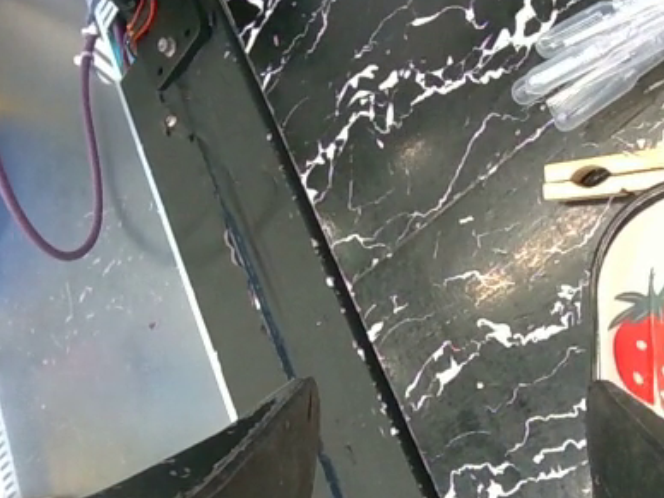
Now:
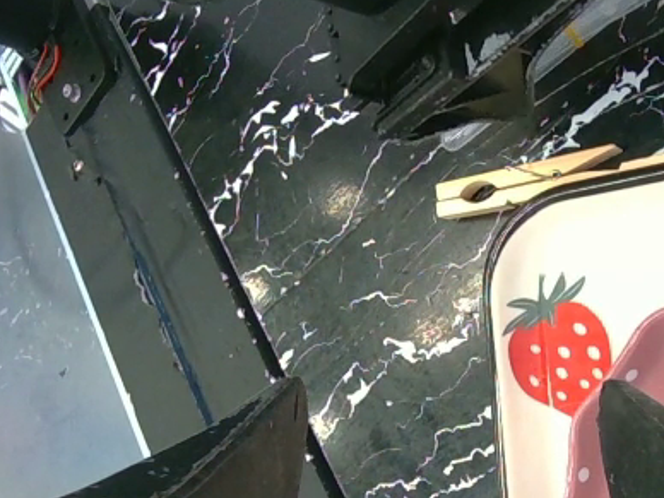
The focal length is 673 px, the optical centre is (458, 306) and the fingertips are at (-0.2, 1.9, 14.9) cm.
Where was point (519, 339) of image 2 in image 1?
[625, 334]
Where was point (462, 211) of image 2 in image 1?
[571, 195]
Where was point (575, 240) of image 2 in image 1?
out of view
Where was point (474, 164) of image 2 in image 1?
[585, 145]
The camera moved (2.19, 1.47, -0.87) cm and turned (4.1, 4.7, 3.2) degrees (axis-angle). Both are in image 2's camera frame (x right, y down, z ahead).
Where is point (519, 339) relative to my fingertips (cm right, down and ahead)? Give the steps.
Same point in image 1: (625, 334)
Lens distortion: small
With the camera's turn undone = (625, 334) rotated by (-4.1, -4.7, -3.2) degrees = (571, 374)
Disparity in x = 571 - 519 = 52 px
Pixels from centre = 571 - 458 = 113 px
Depth = (focal length · move right - pixels from centre · move ahead) / disparity = (673 · 2.19 - 113 · (-0.87)) / 52 = (1473.87 - (-98.31)) / 52 = 1572.18 / 52 = 30.2 cm
Right of the camera = (x - centre x) · depth / focal length = (519 - 458) · 30.2 / 673 = 2.7 cm
Down from the camera = (y - centre y) · depth / focal length = (339 - 306) · 30.2 / 673 = 1.5 cm
From the fingertips = (right, down, depth) - fingertips = (2.7, 1.5, 30.2) - (-0.2, 1.9, 14.9) = (2.9, -0.4, 15.3) cm
Would the fingertips close on that exact spot? no
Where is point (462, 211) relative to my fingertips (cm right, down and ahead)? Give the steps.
Same point in image 1: (571, 195)
Lens distortion: small
With the camera's turn undone = (571, 195) rotated by (-4.1, -4.7, -3.2) degrees = (509, 240)
Disparity in x = 509 - 462 = 47 px
Pixels from centre = 509 - 458 = 51 px
Depth = (focal length · move right - pixels from centre · move ahead) / disparity = (673 · 2.19 - 51 · (-0.87)) / 47 = (1473.87 - (-44.37)) / 47 = 1518.24 / 47 = 32.3 cm
Right of the camera = (x - centre x) · depth / focal length = (462 - 458) · 32.3 / 673 = 0.2 cm
Down from the camera = (y - centre y) · depth / focal length = (211 - 306) · 32.3 / 673 = -4.6 cm
From the fingertips = (right, down, depth) - fingertips = (0.2, -4.6, 32.3) - (-0.2, 1.9, 14.9) = (0.4, -6.5, 17.4) cm
Would the fingertips close on that exact spot? no
